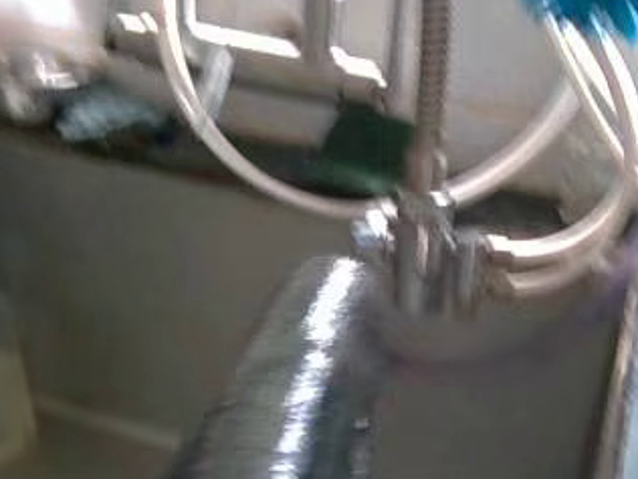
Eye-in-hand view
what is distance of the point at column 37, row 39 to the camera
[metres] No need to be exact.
0.62
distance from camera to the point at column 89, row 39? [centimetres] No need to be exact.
61
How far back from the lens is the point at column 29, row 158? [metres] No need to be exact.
0.58
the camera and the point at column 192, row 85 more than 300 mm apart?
Yep
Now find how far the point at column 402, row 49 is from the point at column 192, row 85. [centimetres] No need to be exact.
13
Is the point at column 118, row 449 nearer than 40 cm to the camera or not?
Nope
